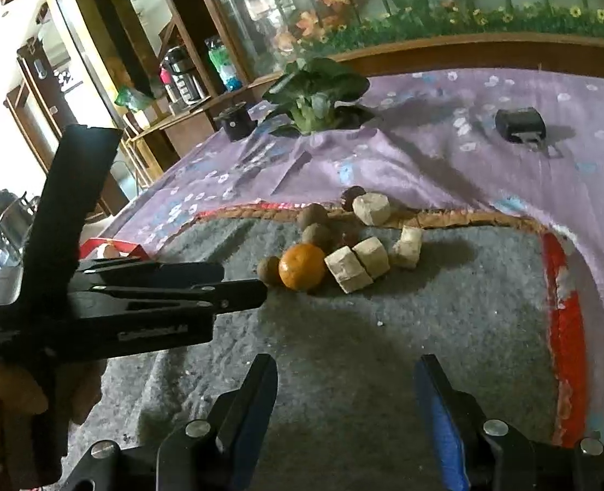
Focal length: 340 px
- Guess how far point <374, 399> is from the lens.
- Roughly 15.4 cm from the viewpoint.
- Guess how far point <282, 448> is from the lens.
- Roughly 15.1 cm from the viewpoint.
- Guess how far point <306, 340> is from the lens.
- Roughly 20.2 cm from the viewpoint.
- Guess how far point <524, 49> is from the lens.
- Roughly 84.4 cm from the viewpoint.
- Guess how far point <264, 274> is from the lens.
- Roughly 24.2 cm from the viewpoint.
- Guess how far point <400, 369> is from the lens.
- Roughly 16.0 cm from the viewpoint.
